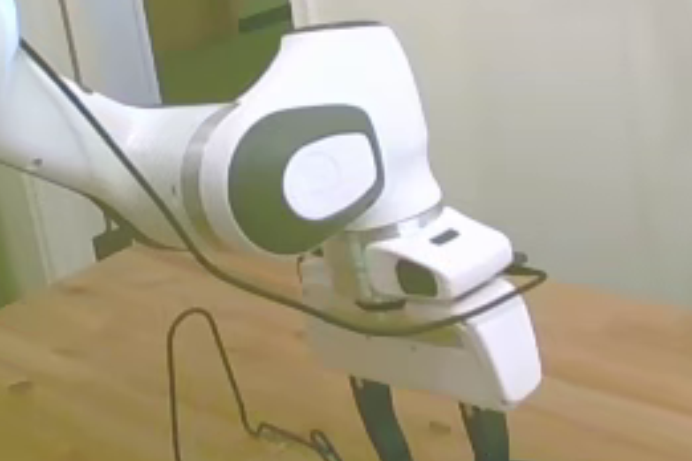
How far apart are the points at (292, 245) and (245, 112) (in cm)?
8.1
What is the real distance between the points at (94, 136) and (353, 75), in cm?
16.4
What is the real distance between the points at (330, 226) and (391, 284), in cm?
7.9
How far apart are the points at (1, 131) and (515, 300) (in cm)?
32.3
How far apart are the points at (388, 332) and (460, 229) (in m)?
0.092
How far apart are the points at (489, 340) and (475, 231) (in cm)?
7.3
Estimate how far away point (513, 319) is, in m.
0.646
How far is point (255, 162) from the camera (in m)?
0.585
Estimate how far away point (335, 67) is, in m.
0.643
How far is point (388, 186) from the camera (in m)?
0.660
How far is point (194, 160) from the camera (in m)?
0.612
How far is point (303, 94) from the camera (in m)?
0.624
